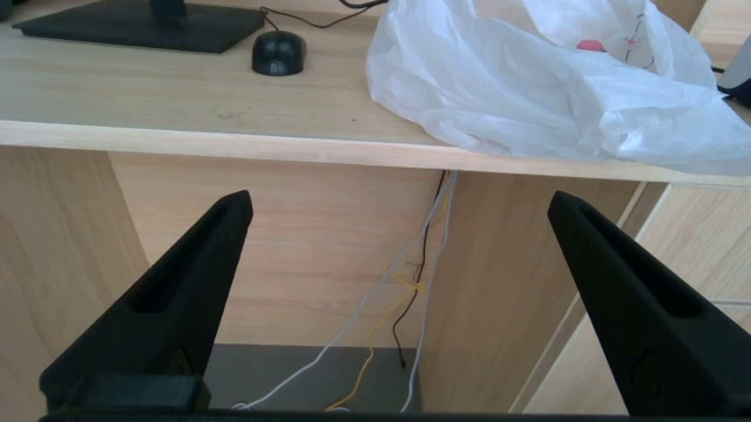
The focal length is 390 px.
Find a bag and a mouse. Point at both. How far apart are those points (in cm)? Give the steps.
Bag: pixel (505, 83), depth ≈ 23.5 cm
Mouse: pixel (279, 45), depth ≈ 36.8 cm
Difference in the image plane ≈ 18.9 cm
Depth difference = 36.8 - 23.5 = 13.3 cm
Total distance = √(difference in the image plane² + depth difference²) = √(18.9² + 13.3²) = 23.1 cm
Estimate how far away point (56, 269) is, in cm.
66.2
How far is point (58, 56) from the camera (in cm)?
36.6
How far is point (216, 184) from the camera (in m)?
0.815
